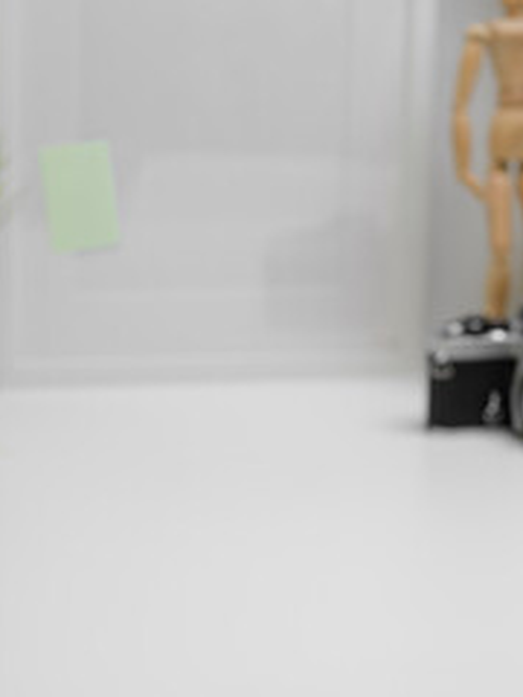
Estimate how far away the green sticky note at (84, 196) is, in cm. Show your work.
Endpoints: (73, 142), (87, 251)
Physical size ≈ 8.9 cm
Apparent size = √((87 − 73)² + (251 − 142)²) = 110 px
Focal length ≈ 1730 px
Distance from the camera = focal length × physical size ÷ apparent size = 1730 × 8.9 ÷ 110 = 140.0 cm
